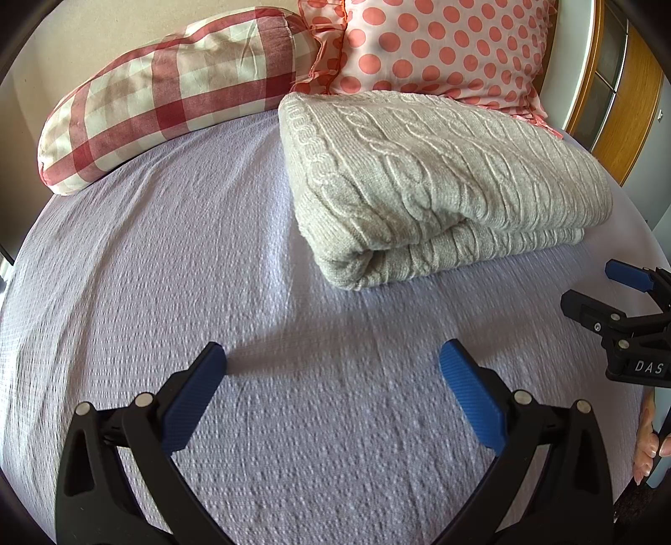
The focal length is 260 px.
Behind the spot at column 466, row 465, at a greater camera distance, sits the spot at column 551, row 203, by 0.025 m.
